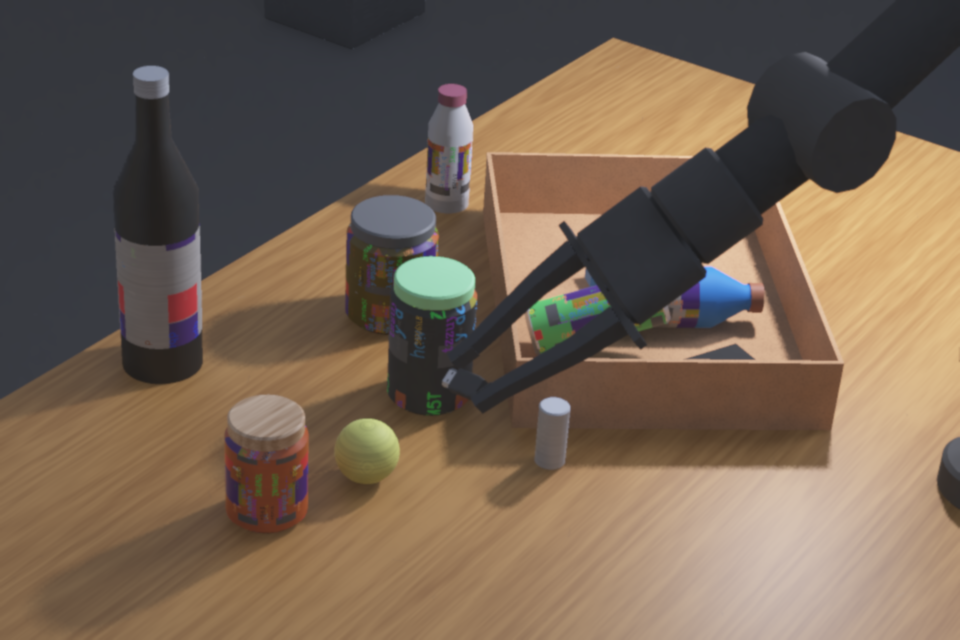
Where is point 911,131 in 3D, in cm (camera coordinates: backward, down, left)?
(-382.8, -37.9, -86.7)

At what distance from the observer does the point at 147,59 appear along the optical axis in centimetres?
391.3

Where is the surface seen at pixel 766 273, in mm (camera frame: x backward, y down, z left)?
(-2006, -49, -302)

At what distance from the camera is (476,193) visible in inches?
83.61

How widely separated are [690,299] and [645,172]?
0.807 ft

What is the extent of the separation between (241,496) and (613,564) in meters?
0.316

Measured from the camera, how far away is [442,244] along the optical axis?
6.644 feet

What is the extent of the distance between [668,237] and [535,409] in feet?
1.551

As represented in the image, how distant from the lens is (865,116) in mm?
1265

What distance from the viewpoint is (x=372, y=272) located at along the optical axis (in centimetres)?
183.0

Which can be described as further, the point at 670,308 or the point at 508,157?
the point at 508,157

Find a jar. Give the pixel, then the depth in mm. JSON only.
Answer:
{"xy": [266, 464], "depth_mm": 1558}

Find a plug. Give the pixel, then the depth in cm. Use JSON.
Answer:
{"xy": [463, 382], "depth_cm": 133.5}

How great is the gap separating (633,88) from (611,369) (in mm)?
734

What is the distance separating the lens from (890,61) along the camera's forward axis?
128.6cm

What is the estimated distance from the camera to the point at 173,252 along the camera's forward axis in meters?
1.708

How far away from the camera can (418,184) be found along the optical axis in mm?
2134

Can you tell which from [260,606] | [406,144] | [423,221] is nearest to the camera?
[260,606]

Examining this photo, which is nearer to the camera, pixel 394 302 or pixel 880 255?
pixel 394 302
